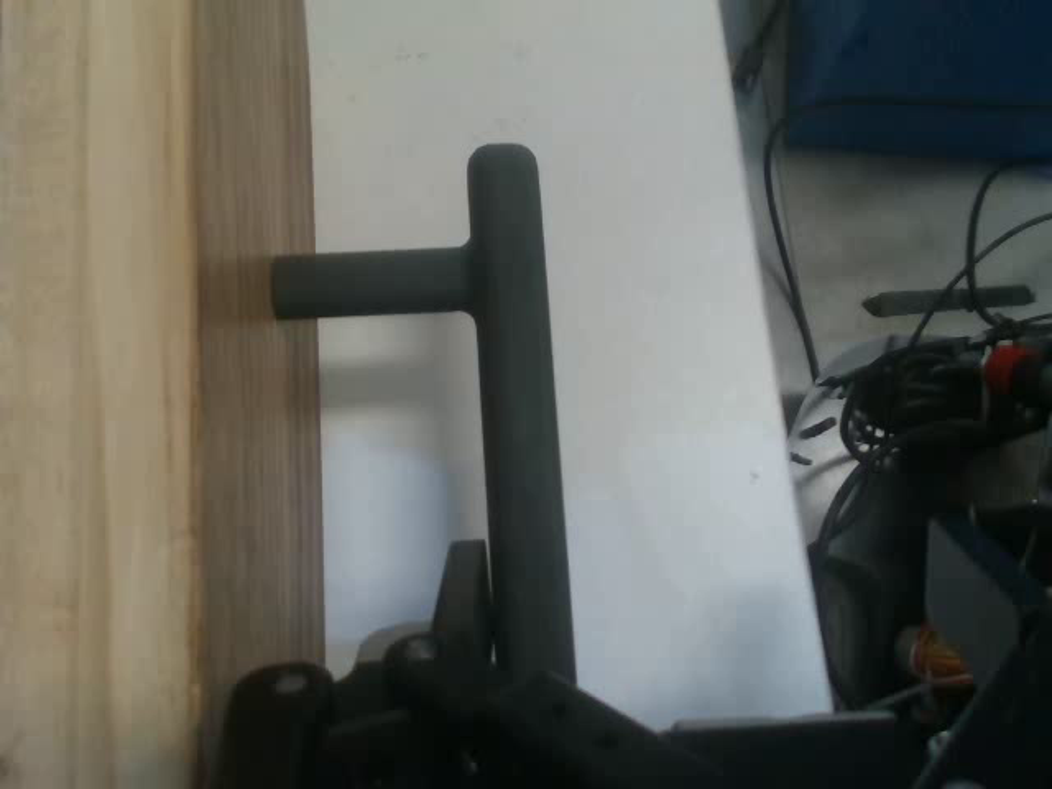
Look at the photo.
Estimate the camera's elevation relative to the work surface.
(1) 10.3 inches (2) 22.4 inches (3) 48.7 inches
1
